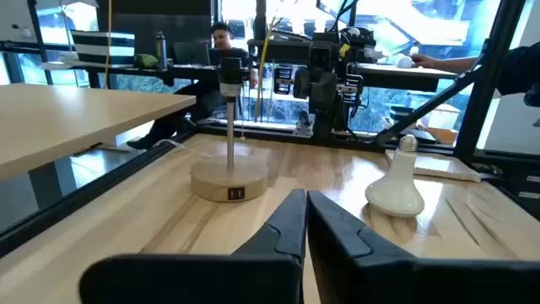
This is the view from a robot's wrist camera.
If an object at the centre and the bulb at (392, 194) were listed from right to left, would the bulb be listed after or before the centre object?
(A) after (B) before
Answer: B
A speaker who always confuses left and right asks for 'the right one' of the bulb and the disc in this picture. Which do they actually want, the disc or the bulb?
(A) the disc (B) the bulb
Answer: A
